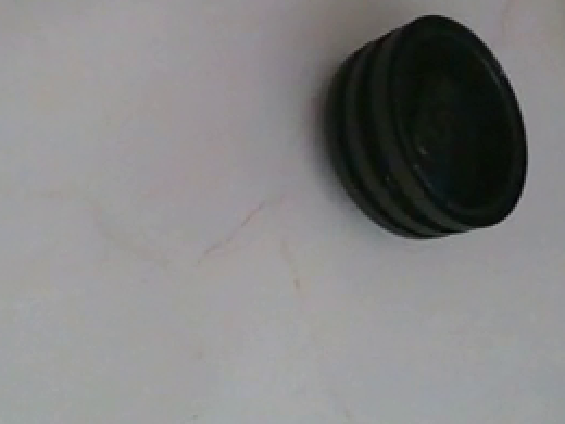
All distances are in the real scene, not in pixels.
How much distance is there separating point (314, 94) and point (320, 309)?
90mm

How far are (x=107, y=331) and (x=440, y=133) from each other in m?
0.159

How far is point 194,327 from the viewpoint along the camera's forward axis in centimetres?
32.2

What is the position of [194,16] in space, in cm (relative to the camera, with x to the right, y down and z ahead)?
(-3.5, -7.8, 33.4)

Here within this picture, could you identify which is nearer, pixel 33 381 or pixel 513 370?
pixel 33 381

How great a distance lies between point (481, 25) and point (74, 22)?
0.719ft

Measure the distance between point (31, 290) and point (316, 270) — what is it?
11.7 centimetres

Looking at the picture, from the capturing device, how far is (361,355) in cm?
36.4

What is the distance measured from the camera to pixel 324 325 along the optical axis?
356 mm

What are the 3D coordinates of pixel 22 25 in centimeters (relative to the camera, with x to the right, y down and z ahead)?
(-9.0, -6.5, 29.4)

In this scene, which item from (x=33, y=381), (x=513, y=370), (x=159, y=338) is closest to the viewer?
(x=33, y=381)

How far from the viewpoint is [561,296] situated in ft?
1.451

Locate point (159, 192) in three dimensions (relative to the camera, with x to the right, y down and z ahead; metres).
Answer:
(-0.045, -0.008, 0.319)

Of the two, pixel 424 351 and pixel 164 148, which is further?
pixel 424 351

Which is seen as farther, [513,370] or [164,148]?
[513,370]

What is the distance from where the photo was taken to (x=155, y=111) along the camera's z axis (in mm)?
320

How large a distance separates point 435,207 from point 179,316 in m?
0.104

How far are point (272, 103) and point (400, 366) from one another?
12.6cm

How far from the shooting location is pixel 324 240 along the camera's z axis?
360mm

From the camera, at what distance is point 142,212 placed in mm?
314

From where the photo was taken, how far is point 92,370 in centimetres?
29.9

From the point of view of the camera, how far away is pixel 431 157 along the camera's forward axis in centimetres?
35.7

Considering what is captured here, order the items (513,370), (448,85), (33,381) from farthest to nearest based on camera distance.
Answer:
(513,370) > (448,85) > (33,381)
